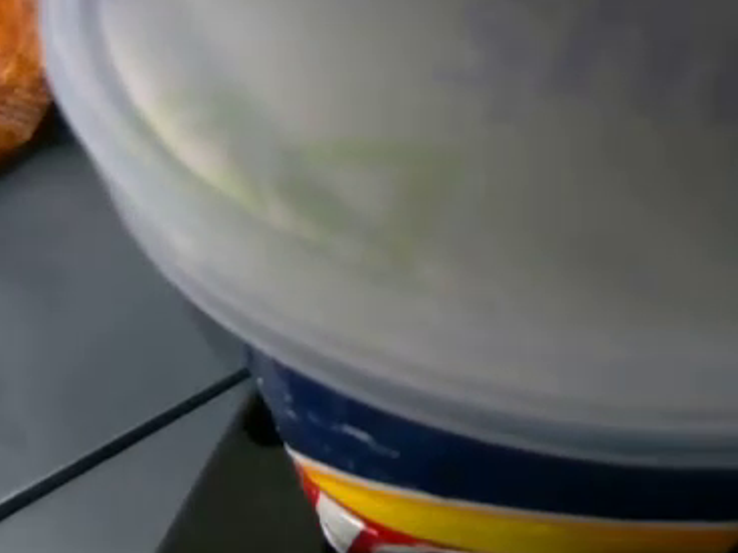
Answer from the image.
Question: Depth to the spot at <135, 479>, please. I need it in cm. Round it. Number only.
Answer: 26

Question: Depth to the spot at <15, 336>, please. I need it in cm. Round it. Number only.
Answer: 31

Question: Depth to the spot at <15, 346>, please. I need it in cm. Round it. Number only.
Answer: 30

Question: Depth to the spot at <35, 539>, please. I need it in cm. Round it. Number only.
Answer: 25

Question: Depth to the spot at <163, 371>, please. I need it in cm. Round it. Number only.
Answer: 29

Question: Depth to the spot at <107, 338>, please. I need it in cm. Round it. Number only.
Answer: 30

